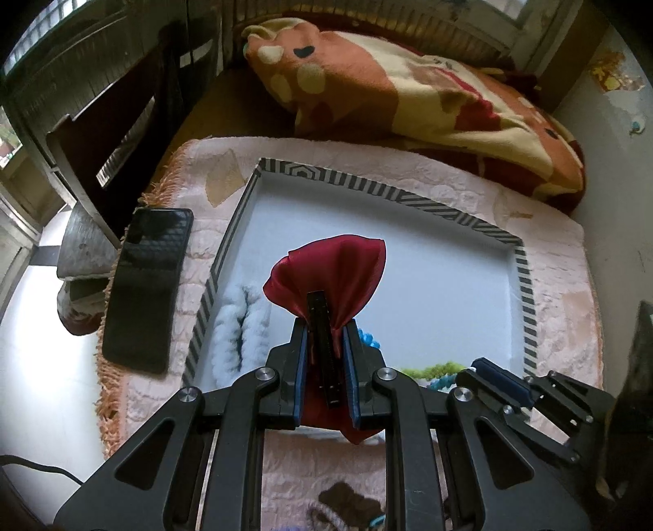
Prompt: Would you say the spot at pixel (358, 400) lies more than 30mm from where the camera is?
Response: yes

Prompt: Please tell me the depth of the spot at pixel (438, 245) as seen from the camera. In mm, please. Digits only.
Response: 254

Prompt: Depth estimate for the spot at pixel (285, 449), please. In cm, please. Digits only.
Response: 16.3

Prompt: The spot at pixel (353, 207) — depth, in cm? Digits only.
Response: 25.0

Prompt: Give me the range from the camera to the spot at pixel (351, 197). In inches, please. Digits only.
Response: 9.8

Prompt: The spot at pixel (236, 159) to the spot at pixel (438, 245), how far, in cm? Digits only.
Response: 24.0

